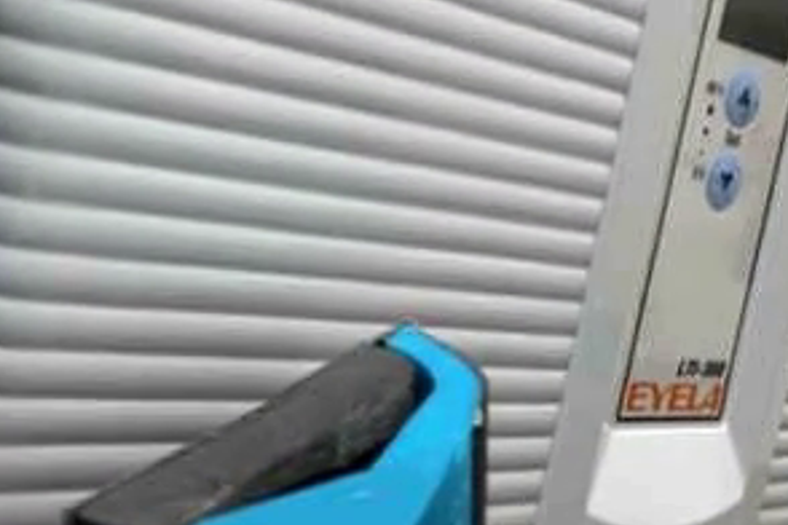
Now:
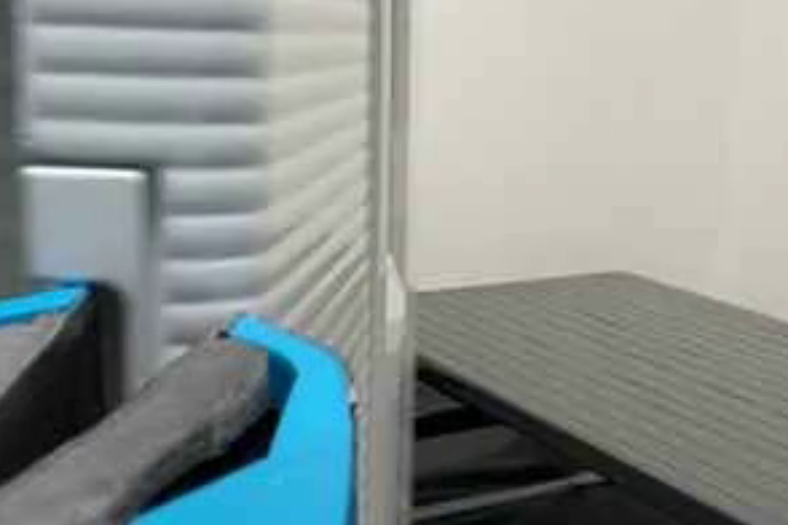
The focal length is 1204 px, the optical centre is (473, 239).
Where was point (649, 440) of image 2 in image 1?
out of view
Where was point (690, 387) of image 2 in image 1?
out of view
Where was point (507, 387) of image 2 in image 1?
out of view
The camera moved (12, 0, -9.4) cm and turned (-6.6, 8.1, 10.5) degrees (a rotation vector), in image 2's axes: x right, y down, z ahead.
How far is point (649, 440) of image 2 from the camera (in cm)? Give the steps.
In image 1: out of view, so can't triangulate
Depth by eye ~ 51.1 cm
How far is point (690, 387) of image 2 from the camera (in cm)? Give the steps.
In image 1: out of view, so can't triangulate
Depth by eye ~ 59.4 cm
